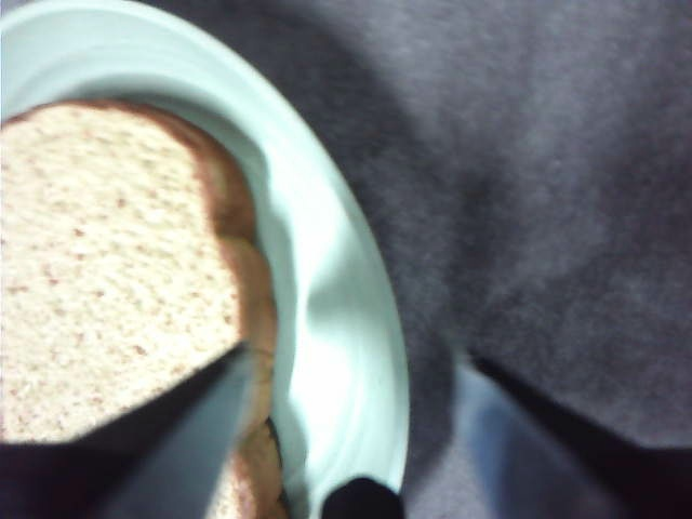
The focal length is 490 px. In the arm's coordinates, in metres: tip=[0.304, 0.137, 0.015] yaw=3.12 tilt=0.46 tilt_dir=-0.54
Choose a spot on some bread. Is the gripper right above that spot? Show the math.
Bread: at (135, 275)
Going straight down, the gripper lands at: (361, 346)
Gap right in the picture: about -0.060 m
Gap up in the picture: about 0.019 m
Picture right, in the arm's axes = (cos(yaw), sin(yaw)) = (cos(3.12), sin(3.12)) = (-1.000, 0.022)
Picture up, in the arm's axes = (-sin(yaw), cos(yaw)) = (-0.022, -1.000)
Move = gap right * picture right + gap up * picture up = -0.060 * (-1.000, 0.022) + 0.019 * (-0.022, -1.000) = (0.060, -0.020) m
Target = tip + move = (0.304, 0.137) + (0.060, -0.020) = (0.364, 0.117) m
Length of the move = sqrt(0.060^2 + (-0.020)^2) = 0.063 m
Lined up (within 0.02 m)? 0.063 >= 0.02, so no
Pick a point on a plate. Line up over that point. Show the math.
Plate: at (340, 413)
Going straight down, the gripper lands at: (361, 346)
Gap right in the picture: about -0.008 m
Gap up in the picture: about -0.023 m
Picture right, in the arm's axes = (cos(yaw), sin(yaw)) = (cos(3.12), sin(3.12)) = (-1.000, 0.022)
Picture up, in the arm's axes = (-sin(yaw), cos(yaw)) = (-0.022, -1.000)
Move = gap right * picture right + gap up * picture up = -0.008 * (-1.000, 0.022) + (-0.023) * (-0.022, -1.000) = (0.009, 0.023) m
Target = tip + move = (0.304, 0.137) + (0.009, 0.023) = (0.313, 0.160) m
Length of the move = sqrt(0.009^2 + 0.023^2) = 0.025 m
Lined up before moving (within 0.02 m)? 0.025 >= 0.02, so no
